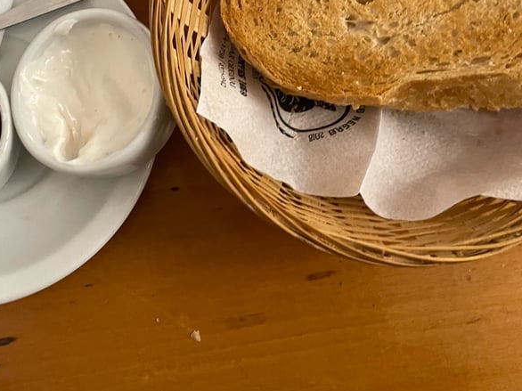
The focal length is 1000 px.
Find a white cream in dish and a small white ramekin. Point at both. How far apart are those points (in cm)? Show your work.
White cream in dish: pixel (88, 89), depth ≈ 42.2 cm
Small white ramekin: pixel (126, 152), depth ≈ 39.4 cm
Offset across the image ≈ 3.0 cm
Depth offset = 42.2 - 39.4 = 2.8 cm
Distance = √(offset across the image² + depth offset²) = √(3.0² + 2.8²) = 4.1 cm
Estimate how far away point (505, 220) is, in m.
0.405
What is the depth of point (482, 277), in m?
0.438
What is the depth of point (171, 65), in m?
0.387
